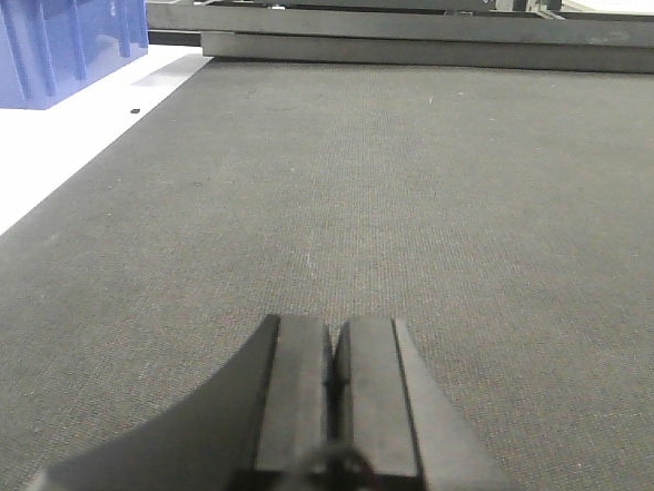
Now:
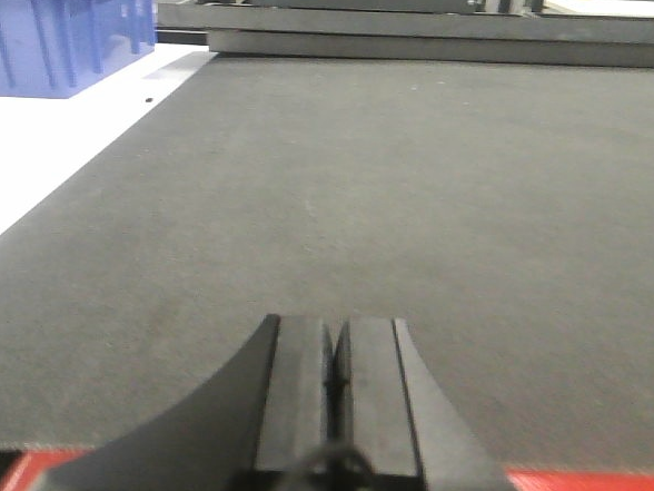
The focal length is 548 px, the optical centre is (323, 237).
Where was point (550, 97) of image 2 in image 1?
[586, 110]
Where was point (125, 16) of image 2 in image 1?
[114, 14]
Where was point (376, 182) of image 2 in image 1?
[392, 223]
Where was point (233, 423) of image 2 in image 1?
on the gripper
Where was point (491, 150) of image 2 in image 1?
[527, 180]
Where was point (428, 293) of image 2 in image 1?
[470, 406]
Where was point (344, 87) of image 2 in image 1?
[352, 97]
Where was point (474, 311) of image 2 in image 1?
[536, 439]
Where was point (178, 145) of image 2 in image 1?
[158, 171]
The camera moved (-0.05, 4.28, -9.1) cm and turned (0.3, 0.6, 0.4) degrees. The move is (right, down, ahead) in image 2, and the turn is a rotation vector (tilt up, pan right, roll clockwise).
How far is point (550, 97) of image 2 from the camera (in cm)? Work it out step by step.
Same point in image 1: (586, 110)
Lens distortion: small
Corrected for the turn = (586, 110) rotated by (-0.3, -0.6, -0.4) degrees = (578, 112)
Disparity in x = 578 - 550 = 28 px
Pixels from centre = 578 - 323 = 255 px
Depth = (focal length · move right - pixels from centre · move ahead) / disparity = (548 · (-0.05) - 255 · (-9.1)) / 28 = (-27.4 - (-2320.5)) / 28 = 2293.1 / 28 = 81.9 cm
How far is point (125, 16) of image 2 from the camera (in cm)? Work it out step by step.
Same point in image 1: (114, 14)
Lens distortion: small
Corrected for the turn = (114, 14) rotated by (-0.3, -0.6, -0.4) degrees = (106, 18)
Disparity in x = 106 - 125 = -19 px
Pixels from centre = 106 - 323 = -217 px
Depth = (focal length · move right - pixels from centre · move ahead) / disparity = (548 · (-0.05) - (-217) · (-9.1)) / (-19) = (-27.4 - 1974.7) / (-19) = -2002.1 / (-19) = 105.4 cm
